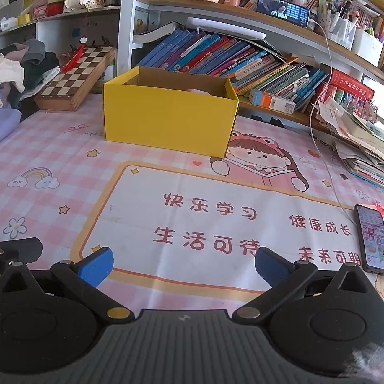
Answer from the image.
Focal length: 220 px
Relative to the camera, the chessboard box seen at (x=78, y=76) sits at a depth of 49.9 cm.
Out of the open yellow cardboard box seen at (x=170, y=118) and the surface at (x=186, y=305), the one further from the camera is the open yellow cardboard box seen at (x=170, y=118).
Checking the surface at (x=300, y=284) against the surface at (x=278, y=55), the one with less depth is the surface at (x=300, y=284).
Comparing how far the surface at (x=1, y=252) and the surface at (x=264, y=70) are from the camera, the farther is the surface at (x=264, y=70).
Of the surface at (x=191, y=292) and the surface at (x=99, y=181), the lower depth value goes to the surface at (x=191, y=292).
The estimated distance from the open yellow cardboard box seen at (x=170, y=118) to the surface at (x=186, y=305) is 29.4 cm.
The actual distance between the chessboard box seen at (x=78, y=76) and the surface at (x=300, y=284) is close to 66.4 cm.
